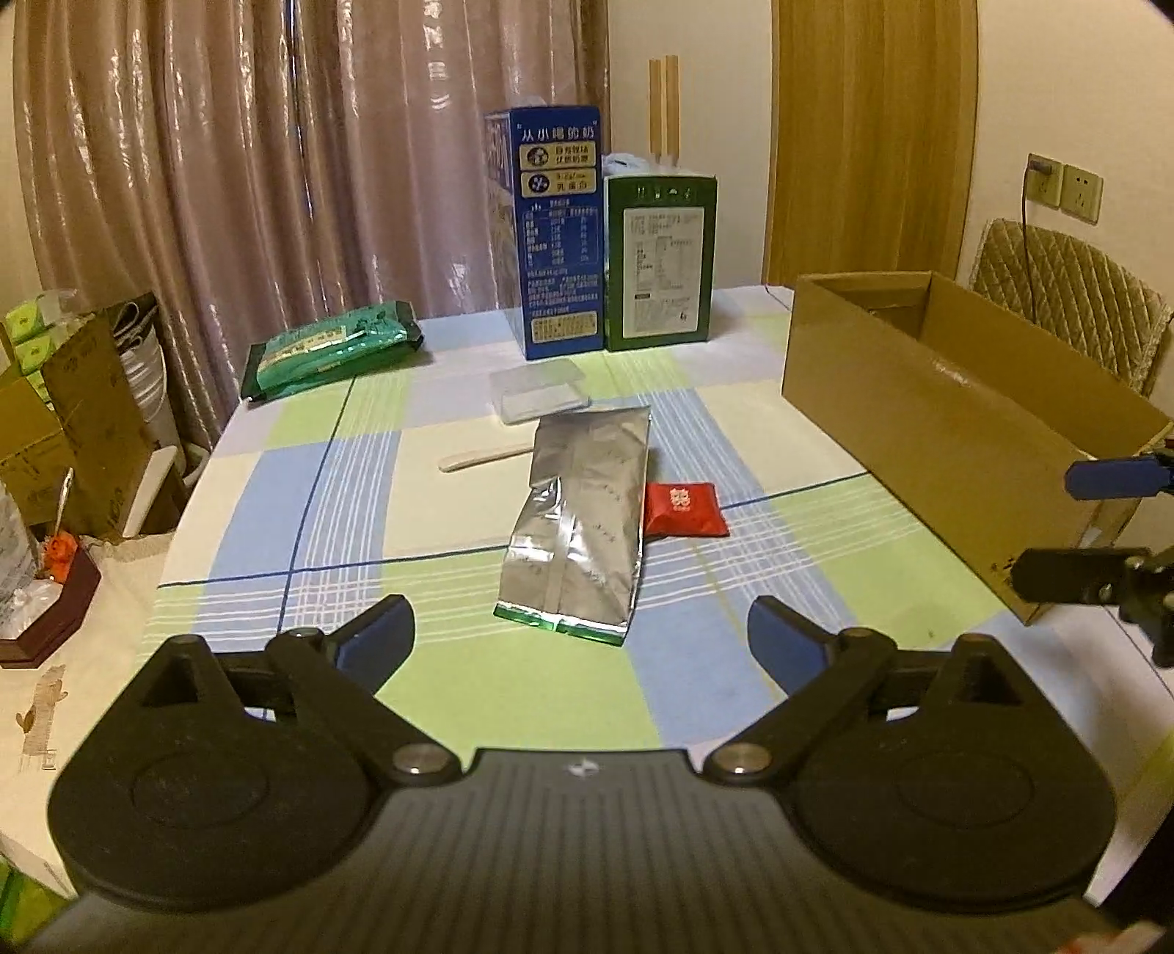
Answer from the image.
Prompt: From which side should air be blown at the green pack to move it toward the photo's middle, left or right?
Response: Left.

Prompt: Seen from the camera, is the motion right or left when the hand shifts sideways from where the green pack is to where the red packet at (x=687, y=507) is?
Response: Right.

